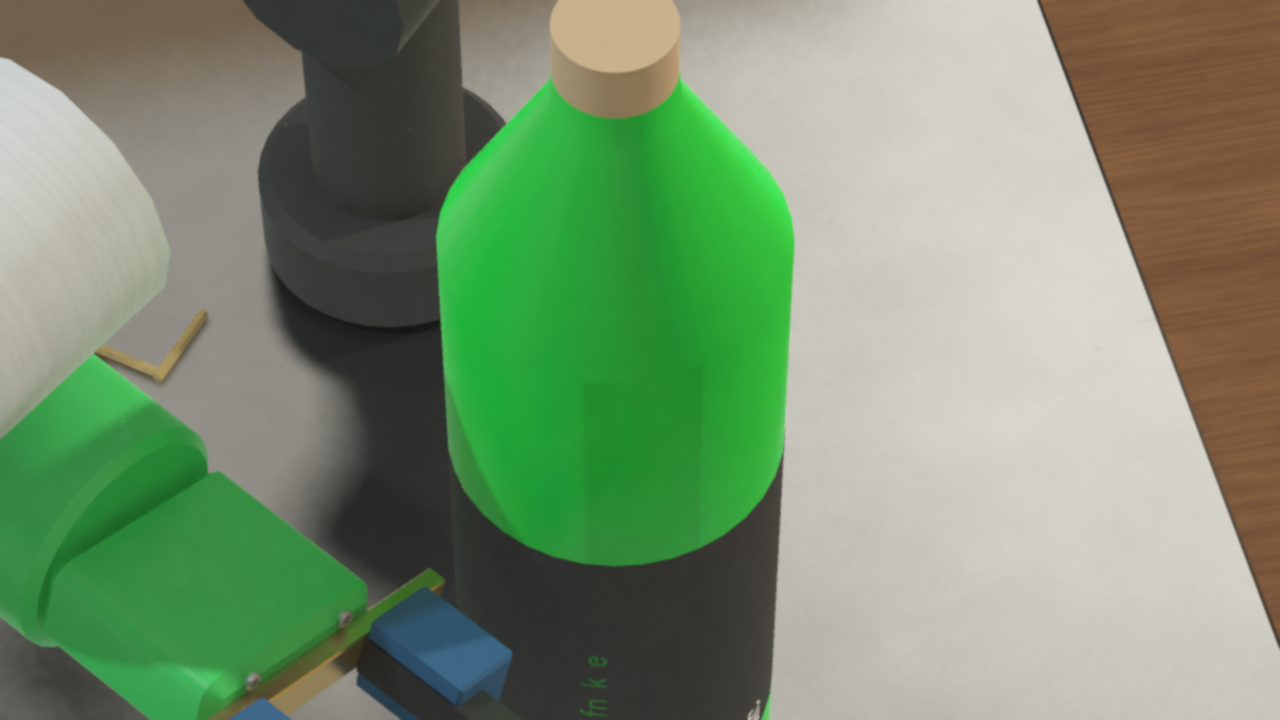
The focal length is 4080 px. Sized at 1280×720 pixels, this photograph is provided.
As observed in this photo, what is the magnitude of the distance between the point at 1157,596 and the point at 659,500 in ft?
0.83

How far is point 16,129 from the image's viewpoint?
0.95m

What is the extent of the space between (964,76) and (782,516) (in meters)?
0.19

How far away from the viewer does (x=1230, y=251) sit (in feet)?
8.24

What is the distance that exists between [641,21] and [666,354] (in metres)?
0.08

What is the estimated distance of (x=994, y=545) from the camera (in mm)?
1229

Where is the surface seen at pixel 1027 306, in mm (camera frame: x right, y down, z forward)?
(122, -17, 1285)

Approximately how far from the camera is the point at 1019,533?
123.2 centimetres

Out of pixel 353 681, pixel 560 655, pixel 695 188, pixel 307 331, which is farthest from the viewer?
pixel 307 331

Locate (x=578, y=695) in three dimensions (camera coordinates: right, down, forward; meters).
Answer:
(-0.016, 0.089, 1.086)

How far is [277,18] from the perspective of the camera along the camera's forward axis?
1186mm

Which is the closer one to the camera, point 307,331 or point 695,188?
point 695,188

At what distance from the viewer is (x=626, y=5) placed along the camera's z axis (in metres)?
0.94

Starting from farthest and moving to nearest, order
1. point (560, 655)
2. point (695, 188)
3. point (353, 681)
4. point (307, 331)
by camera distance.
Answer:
point (307, 331) > point (353, 681) > point (560, 655) > point (695, 188)

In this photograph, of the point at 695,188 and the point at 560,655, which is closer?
the point at 695,188

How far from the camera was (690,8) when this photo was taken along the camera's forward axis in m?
1.36

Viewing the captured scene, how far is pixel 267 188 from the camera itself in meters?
1.27

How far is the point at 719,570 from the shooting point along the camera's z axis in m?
1.05

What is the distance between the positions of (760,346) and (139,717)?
11.24 inches

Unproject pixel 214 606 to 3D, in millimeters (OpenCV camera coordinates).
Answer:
(-105, 61, 1003)

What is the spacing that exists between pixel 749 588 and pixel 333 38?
0.719 feet

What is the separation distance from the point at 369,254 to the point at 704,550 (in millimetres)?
246

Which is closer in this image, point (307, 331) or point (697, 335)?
point (697, 335)
